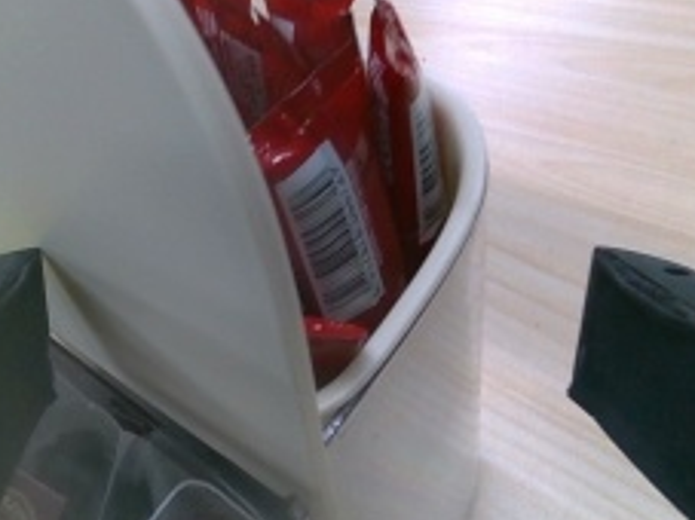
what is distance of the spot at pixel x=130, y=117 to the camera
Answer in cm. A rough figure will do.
6 cm.
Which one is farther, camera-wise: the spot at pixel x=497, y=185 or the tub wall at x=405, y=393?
The spot at pixel x=497, y=185.
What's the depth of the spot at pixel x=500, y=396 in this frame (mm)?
234 mm.
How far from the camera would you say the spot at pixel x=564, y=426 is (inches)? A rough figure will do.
9 in.
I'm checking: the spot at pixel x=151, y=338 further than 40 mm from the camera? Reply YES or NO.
YES.
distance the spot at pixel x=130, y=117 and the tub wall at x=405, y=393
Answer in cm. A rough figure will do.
7 cm.
